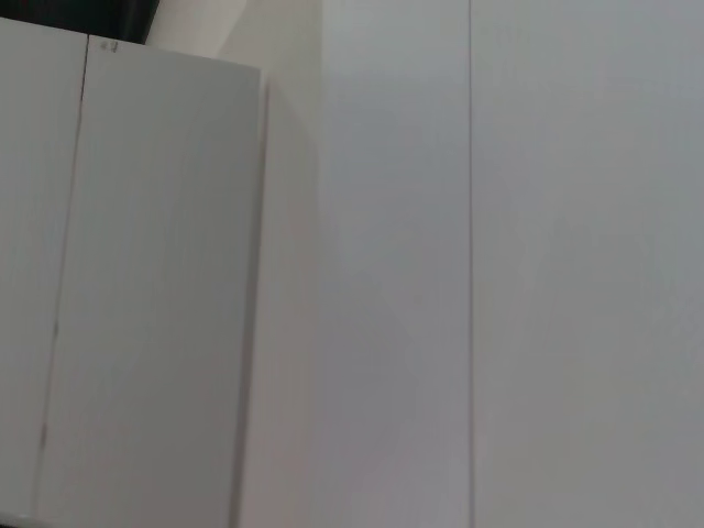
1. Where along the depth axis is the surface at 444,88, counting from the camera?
78.6 centimetres
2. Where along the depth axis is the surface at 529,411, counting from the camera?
59.8 centimetres
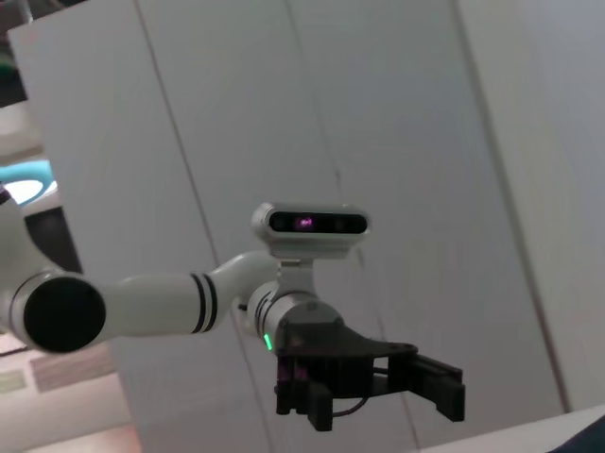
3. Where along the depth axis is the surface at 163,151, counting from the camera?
107.1 centimetres
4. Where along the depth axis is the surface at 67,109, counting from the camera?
107.3 centimetres
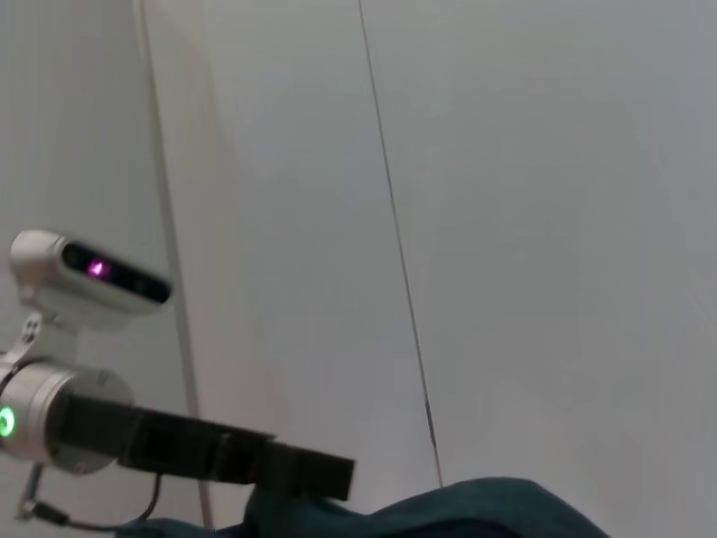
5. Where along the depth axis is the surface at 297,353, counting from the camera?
97.2 centimetres
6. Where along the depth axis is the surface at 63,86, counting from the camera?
153.6 centimetres
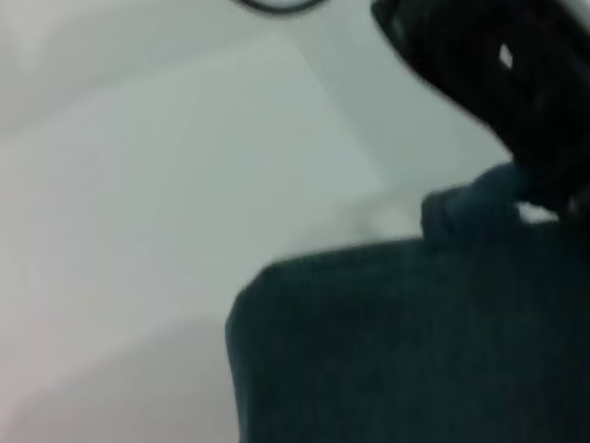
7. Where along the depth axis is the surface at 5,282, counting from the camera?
44.5 centimetres
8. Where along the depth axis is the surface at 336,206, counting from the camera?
47.9 centimetres
